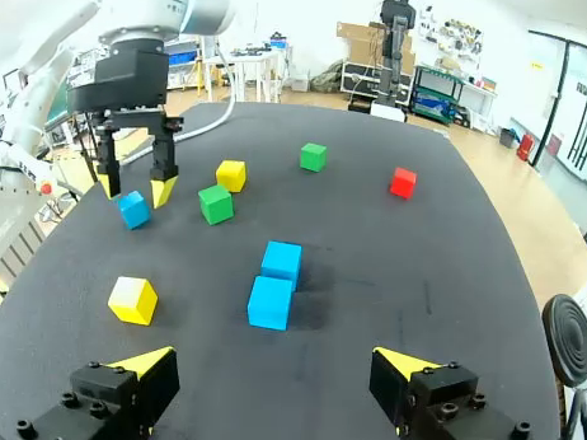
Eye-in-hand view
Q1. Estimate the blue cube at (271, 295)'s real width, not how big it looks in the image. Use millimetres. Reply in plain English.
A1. For the blue cube at (271, 295), the width is 30 millimeters.

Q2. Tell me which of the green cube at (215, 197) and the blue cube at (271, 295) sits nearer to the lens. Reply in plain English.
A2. Comparing the green cube at (215, 197) and the blue cube at (271, 295), the smaller distance from the camera belongs to the blue cube.

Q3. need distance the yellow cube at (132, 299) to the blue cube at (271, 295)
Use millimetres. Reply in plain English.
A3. The distance separating the yellow cube at (132, 299) and the blue cube at (271, 295) is roughly 113 millimeters.

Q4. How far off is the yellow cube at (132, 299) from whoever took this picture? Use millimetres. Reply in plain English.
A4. The camera is separated from the yellow cube at (132, 299) by 191 millimeters.

